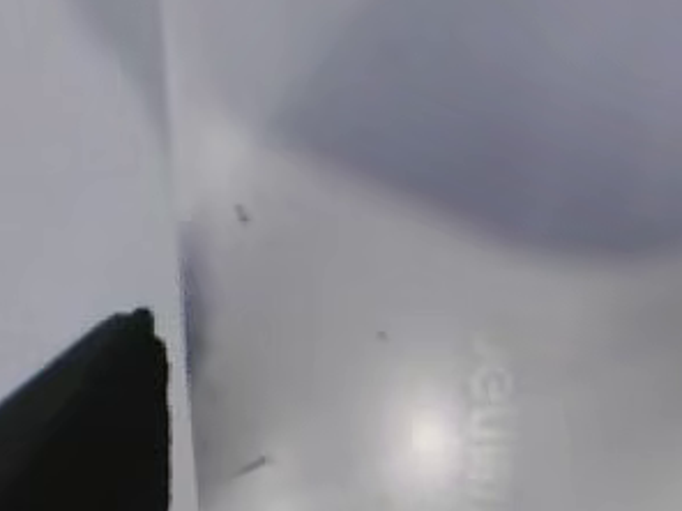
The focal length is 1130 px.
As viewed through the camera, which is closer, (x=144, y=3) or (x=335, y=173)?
(x=335, y=173)

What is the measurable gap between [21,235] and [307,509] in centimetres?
5.5

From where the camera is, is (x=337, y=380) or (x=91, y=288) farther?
(x=91, y=288)

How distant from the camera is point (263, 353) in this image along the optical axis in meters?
0.120

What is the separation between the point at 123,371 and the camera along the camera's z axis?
0.110m

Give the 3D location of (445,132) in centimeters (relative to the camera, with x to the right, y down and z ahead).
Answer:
(1.0, -1.2, 11.0)

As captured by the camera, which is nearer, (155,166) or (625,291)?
(625,291)

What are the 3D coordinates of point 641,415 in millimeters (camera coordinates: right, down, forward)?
(32, 17, 120)

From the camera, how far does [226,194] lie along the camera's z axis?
115mm

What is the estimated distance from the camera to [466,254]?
0.114 m

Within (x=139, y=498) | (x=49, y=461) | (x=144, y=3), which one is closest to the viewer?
(x=49, y=461)

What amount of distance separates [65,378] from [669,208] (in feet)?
0.194

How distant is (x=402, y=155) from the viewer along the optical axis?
0.366 feet

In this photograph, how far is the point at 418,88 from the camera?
0.109 metres

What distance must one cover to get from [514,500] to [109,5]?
75 millimetres

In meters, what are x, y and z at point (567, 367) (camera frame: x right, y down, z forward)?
(0.024, 0.012, 0.118)

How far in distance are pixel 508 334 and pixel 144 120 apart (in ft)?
0.185

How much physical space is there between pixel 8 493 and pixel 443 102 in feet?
0.166

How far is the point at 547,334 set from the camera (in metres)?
0.117

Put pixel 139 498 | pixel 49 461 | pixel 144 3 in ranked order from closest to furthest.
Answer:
pixel 49 461 → pixel 139 498 → pixel 144 3

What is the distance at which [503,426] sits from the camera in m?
0.121

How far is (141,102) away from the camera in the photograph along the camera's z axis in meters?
0.144

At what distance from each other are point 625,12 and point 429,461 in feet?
0.171
